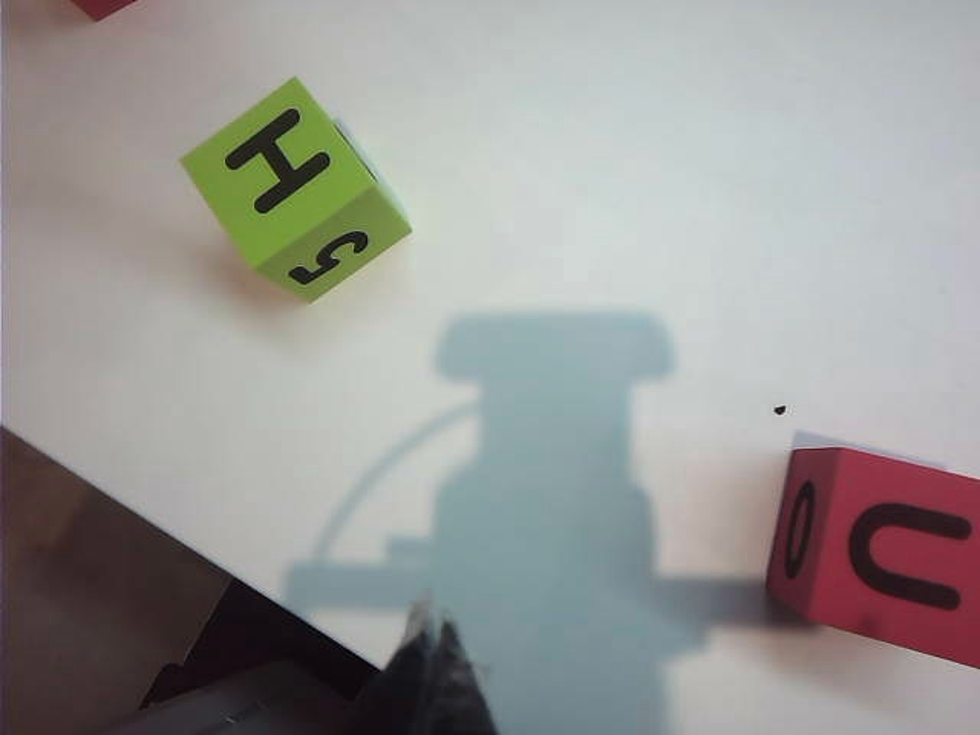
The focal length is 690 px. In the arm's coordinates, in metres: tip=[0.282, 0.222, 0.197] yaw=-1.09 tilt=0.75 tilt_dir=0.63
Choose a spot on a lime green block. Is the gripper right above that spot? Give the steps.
Lime green block: pixel (291, 192)
Going straight down, the gripper lands at: (537, 552)
Gap right in the image: about -0.080 m
Gap up in the image: about 0.119 m
Image right, in the arm's axes = (cos(yaw), sin(yaw)) = (cos(-1.09), sin(-1.09)) = (0.462, -0.887)
Image up, in the arm's axes = (-sin(yaw), cos(yaw)) = (0.887, 0.462)
Move = gap right * image right + gap up * image up = -0.080 * (0.462, -0.887) + 0.119 * (0.887, 0.462) = (0.069, 0.126) m
Goal = tip + move = (0.282, 0.222) + (0.069, 0.126) = (0.351, 0.348) m
Length of the move = sqrt(0.069^2 + 0.126^2) = 0.144 m
Lined up (within 0.02 m)? 0.144 >= 0.02, so no
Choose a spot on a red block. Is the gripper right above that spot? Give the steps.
Red block: pixel (876, 544)
Going straight down, the gripper lands at: (537, 552)
Gap right in the image: about 0.099 m
Gap up in the image: about 0.009 m
Image right, in the arm's axes = (cos(yaw), sin(yaw)) = (cos(-1.09), sin(-1.09)) = (0.462, -0.887)
Image up, in the arm's axes = (-sin(yaw), cos(yaw)) = (0.887, 0.462)
Move = gap right * image right + gap up * image up = 0.099 * (0.462, -0.887) + 0.009 * (0.887, 0.462) = (0.054, -0.084) m
Goal = tip + move = (0.282, 0.222) + (0.054, -0.084) = (0.336, 0.138) m
Length of the move = sqrt(0.054^2 + (-0.084)^2) = 0.100 m
Lined up (within 0.02 m)? 0.100 >= 0.02, so no
